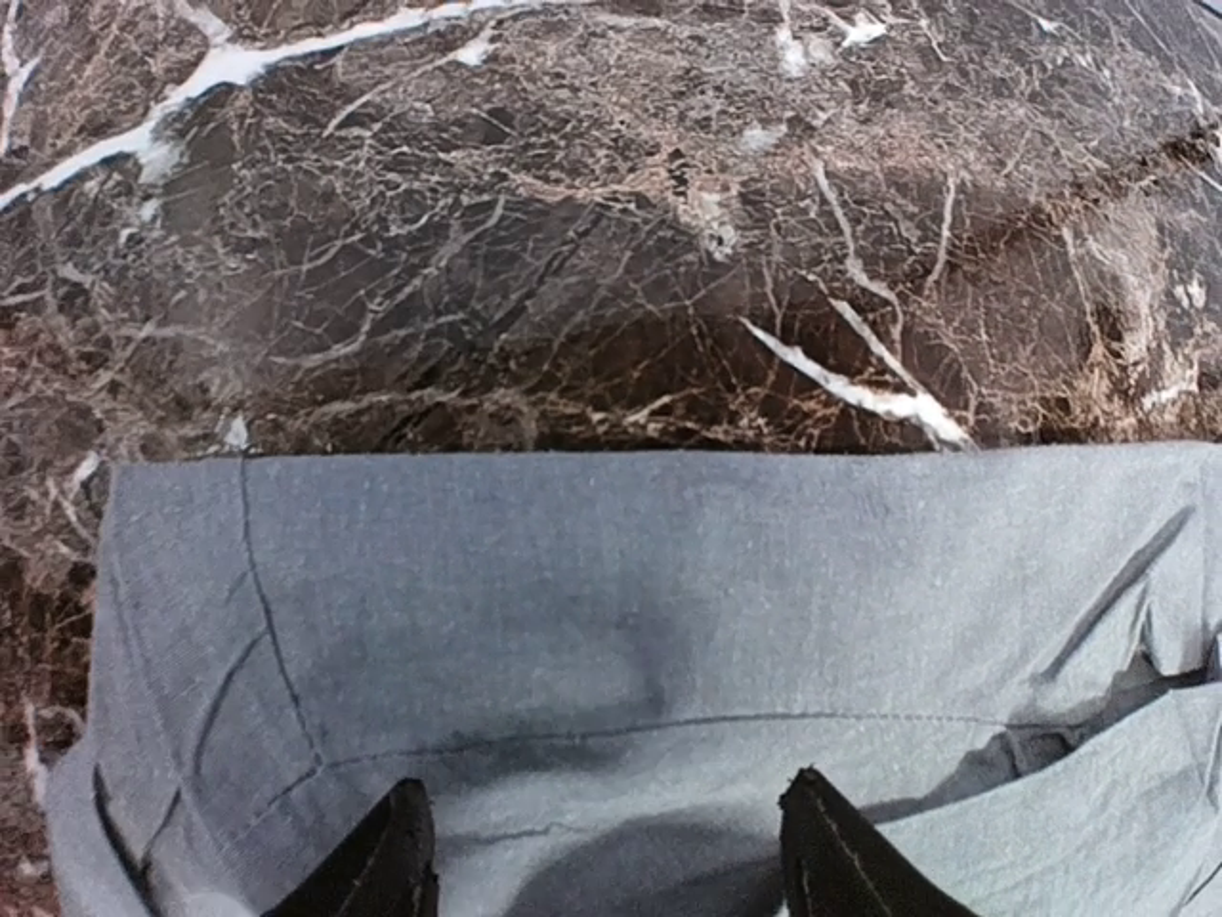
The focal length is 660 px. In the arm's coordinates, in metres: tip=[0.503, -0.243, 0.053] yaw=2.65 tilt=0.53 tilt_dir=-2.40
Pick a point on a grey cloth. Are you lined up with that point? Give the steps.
Grey cloth: pixel (604, 648)
Spot straight below the gripper: (589, 767)
Error right in the image ≈ 0.003 m
Error up in the image ≈ 0.022 m
Image right, in the arm's axes = (cos(yaw), sin(yaw)) = (cos(2.65), sin(2.65)) = (-0.882, 0.472)
Image up, in the arm's axes = (-sin(yaw), cos(yaw)) = (-0.472, -0.882)
Move = error right · image right + error up · image up = 0.003 · (-0.882, 0.472) + 0.022 · (-0.472, -0.882) = (-0.013, -0.018) m
Goal = tip + move = (0.503, -0.243) + (-0.013, -0.018) = (0.490, -0.261) m
Length of the move = √((-0.013)² + (-0.018)²) = 0.022 m
Lined up (within 0.02 m)? 0.022 ≥ 0.02, so no
